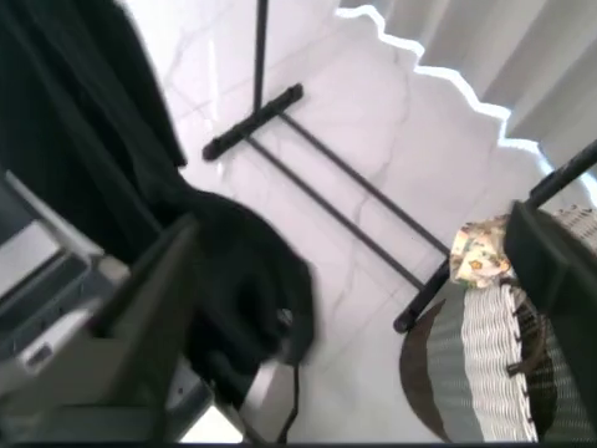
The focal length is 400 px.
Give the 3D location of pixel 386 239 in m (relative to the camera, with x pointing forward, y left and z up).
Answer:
(1.150, -0.254, -0.044)

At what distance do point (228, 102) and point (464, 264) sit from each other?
89.8cm

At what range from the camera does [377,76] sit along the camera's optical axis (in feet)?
4.57

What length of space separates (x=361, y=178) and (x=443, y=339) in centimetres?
58.5

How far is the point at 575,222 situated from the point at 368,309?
20.63 inches

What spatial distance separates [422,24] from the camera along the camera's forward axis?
1.21 metres

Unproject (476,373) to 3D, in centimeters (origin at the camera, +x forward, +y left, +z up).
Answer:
(65.8, -30.3, -25.5)

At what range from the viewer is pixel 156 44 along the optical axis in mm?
1323

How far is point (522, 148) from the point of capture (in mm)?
1341

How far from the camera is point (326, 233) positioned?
1.13m

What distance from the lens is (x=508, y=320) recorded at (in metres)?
0.59

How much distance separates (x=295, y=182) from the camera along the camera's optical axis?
46.69 inches

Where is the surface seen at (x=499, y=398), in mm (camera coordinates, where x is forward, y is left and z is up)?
(596, -311, -271)

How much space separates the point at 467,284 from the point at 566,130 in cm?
69.6

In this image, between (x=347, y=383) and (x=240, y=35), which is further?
(x=240, y=35)

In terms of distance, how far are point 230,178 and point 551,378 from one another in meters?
0.96

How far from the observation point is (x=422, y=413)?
895 millimetres

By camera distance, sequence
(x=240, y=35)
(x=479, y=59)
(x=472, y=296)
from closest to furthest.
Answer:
(x=472, y=296) < (x=479, y=59) < (x=240, y=35)

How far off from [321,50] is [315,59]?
0.165 ft

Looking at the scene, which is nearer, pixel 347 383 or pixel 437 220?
pixel 347 383

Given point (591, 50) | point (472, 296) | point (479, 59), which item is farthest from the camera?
point (479, 59)

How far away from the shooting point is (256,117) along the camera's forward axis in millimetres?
1214
